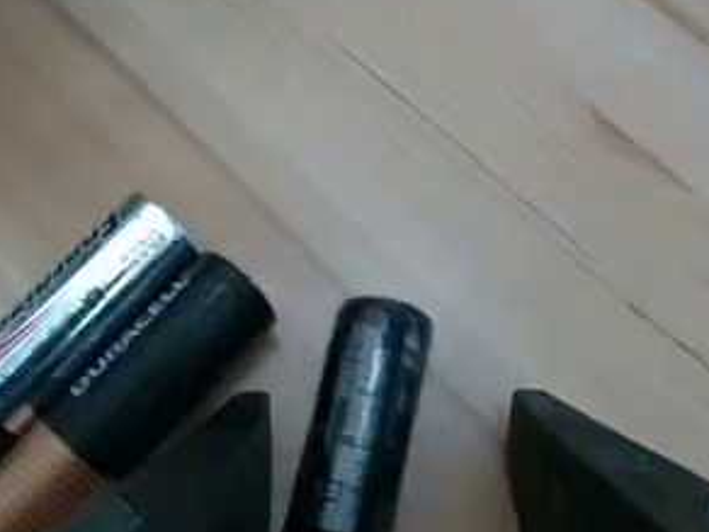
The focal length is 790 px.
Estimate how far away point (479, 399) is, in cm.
11.2
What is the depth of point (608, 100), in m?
0.130
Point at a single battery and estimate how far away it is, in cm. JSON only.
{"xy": [343, 489], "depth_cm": 10.0}
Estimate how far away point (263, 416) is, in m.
0.099
